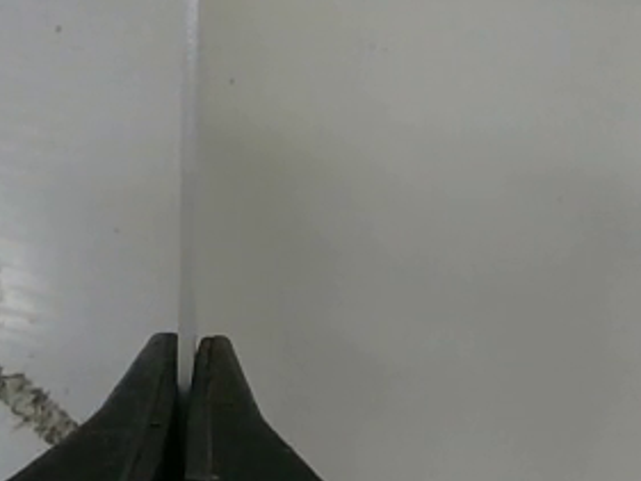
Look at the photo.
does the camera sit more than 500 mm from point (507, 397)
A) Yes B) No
B
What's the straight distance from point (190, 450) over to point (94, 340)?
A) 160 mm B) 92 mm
A
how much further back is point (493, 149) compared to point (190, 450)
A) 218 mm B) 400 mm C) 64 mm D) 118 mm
D
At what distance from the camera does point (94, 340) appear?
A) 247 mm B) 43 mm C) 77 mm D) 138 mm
A
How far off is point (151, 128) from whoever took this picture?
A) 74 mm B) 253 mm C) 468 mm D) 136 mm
B
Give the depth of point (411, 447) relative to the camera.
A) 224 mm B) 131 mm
A
